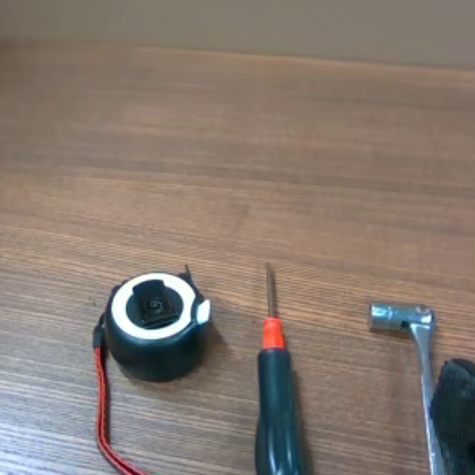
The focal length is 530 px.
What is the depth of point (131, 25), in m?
0.638
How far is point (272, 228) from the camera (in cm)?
36.8
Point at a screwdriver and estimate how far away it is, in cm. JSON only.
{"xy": [280, 464], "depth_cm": 22.0}
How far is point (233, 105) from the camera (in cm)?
51.5
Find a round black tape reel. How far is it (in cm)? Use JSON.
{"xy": [159, 309], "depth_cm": 27.2}
